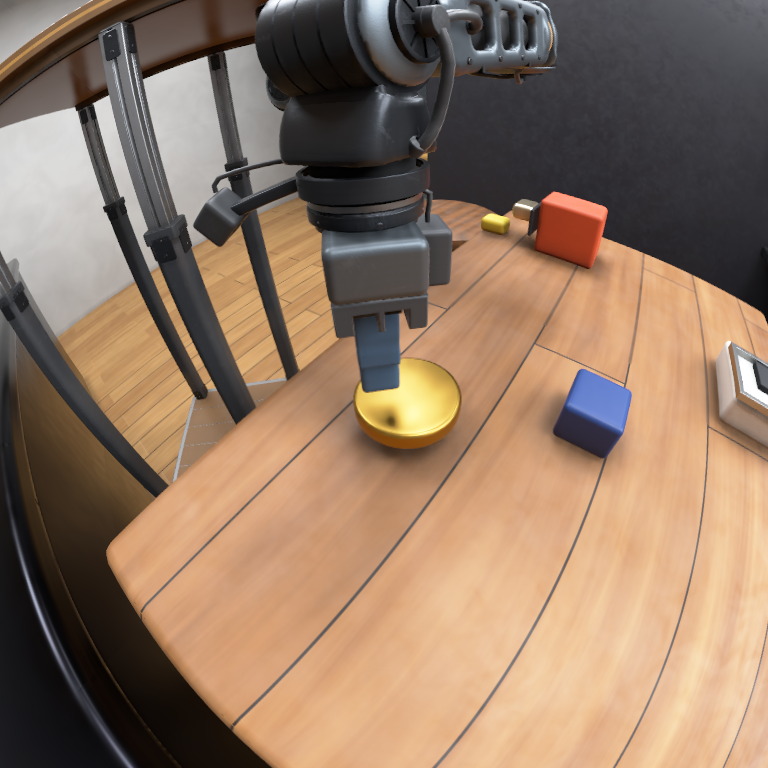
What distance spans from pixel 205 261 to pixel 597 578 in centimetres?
319.3

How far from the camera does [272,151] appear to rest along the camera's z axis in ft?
10.286

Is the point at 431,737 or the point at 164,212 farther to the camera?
the point at 164,212

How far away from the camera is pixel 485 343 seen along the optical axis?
403mm

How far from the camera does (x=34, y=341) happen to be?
1.565 feet

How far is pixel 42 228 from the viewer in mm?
1689

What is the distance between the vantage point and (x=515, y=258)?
553 millimetres

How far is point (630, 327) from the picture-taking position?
416 mm

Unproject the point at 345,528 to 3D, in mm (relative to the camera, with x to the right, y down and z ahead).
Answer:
(-30, 112, 263)

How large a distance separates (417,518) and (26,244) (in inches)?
129.47

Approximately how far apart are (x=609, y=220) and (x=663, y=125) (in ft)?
1.469

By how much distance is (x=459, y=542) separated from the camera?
0.816ft

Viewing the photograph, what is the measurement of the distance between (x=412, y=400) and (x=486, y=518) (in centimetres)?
11.3

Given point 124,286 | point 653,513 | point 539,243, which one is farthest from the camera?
point 124,286

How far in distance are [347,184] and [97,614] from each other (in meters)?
0.452

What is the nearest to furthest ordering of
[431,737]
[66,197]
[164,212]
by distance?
[431,737] < [164,212] < [66,197]

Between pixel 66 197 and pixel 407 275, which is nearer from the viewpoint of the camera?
pixel 407 275

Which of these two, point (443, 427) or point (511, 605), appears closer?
point (511, 605)

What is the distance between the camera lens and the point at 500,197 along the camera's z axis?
1324 mm

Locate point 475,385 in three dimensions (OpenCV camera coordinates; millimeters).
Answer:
(93, 2, 359)

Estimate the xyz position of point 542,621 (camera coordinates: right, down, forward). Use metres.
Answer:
(0.111, 0.167, 0.198)

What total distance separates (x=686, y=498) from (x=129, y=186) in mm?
3553

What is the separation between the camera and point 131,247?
2.815 feet
